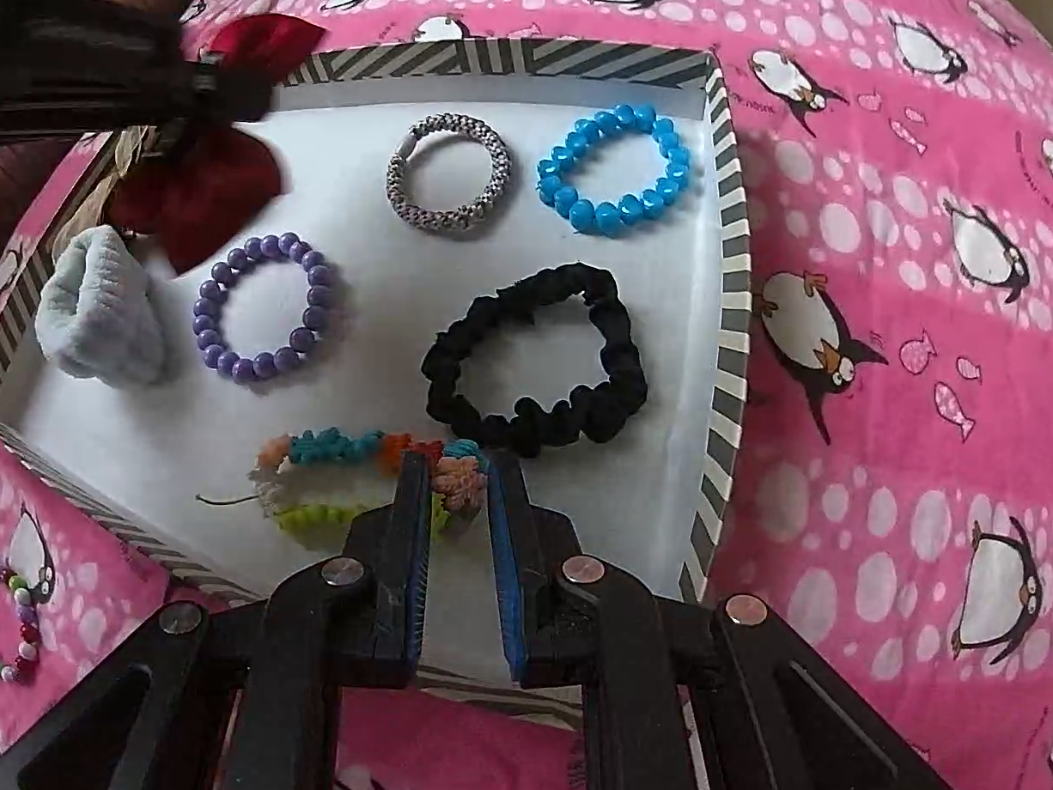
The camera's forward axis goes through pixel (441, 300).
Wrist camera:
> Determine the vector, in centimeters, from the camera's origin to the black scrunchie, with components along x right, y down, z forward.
(4.1, 2.2, 14.4)
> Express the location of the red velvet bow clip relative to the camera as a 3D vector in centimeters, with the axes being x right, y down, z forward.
(-7.9, -4.3, 14.7)
